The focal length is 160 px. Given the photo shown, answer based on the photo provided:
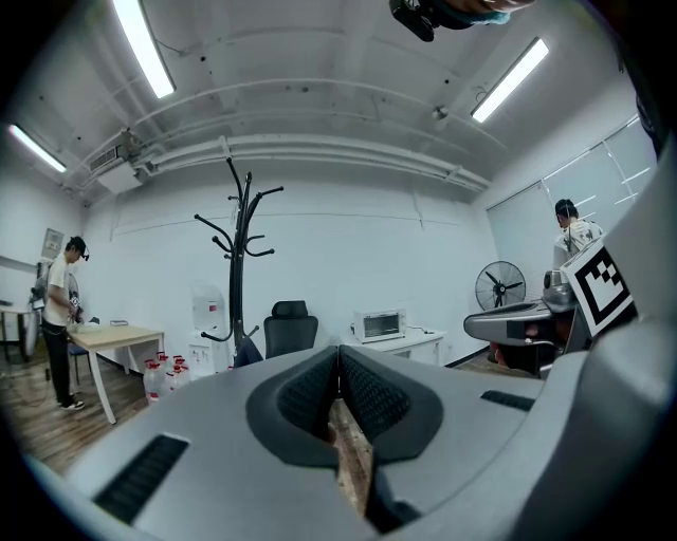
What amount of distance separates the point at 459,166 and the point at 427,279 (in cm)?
175.9

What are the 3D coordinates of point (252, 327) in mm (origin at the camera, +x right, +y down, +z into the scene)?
(-939, 651, 1581)

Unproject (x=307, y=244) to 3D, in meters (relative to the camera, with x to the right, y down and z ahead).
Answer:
(-0.362, -0.275, 1.860)

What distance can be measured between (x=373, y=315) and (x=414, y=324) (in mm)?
927

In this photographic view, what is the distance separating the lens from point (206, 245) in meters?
1.655

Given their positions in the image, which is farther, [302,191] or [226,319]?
[302,191]

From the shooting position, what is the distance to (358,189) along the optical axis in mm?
2152

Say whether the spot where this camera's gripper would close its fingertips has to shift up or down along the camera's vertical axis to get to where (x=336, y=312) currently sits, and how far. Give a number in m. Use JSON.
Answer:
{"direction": "down", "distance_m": 0.446}

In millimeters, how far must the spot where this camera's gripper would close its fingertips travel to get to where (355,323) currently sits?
1484

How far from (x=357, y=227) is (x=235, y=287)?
1699 millimetres

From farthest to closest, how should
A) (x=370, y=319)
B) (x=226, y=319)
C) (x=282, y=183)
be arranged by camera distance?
1. (x=282, y=183)
2. (x=226, y=319)
3. (x=370, y=319)

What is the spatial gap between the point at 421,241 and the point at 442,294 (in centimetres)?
81.6

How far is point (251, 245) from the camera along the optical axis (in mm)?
1752

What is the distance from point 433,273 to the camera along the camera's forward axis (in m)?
2.065

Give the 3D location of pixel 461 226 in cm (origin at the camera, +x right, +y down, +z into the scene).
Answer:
(217.4, -72.7, 237.0)

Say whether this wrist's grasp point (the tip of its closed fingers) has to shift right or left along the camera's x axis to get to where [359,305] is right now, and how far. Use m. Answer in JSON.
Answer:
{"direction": "right", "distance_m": 0.235}

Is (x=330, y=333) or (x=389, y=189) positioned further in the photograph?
(x=389, y=189)

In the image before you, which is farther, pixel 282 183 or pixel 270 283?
pixel 282 183

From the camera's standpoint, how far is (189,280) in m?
1.539

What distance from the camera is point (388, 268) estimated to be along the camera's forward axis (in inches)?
77.26

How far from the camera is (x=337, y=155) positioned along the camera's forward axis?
5.679 feet

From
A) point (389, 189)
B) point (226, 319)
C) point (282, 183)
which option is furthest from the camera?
point (389, 189)

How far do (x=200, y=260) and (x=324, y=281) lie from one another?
5.098ft

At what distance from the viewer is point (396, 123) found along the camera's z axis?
1.678 metres

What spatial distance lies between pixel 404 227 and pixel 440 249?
0.674 meters

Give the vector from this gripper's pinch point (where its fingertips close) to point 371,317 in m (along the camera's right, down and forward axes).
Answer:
(0.280, 0.372, 1.209)

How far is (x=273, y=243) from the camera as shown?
1.800m
